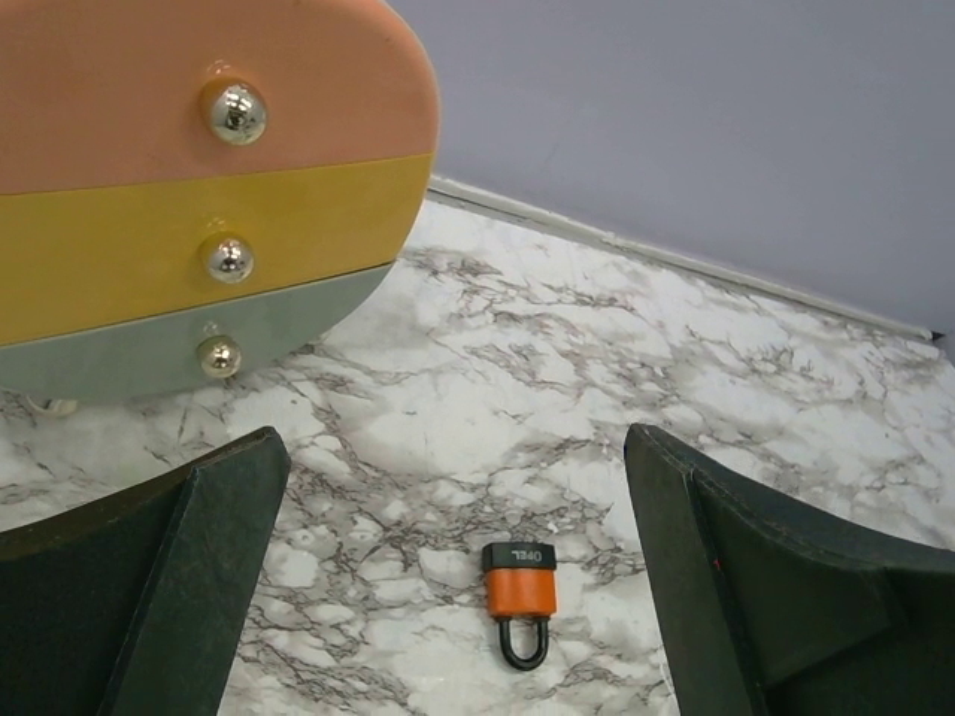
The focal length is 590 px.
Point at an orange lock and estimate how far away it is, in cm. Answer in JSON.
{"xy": [518, 567], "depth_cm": 35.7}
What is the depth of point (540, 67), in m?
0.500
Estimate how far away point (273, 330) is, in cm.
33.8
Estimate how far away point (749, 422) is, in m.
0.551
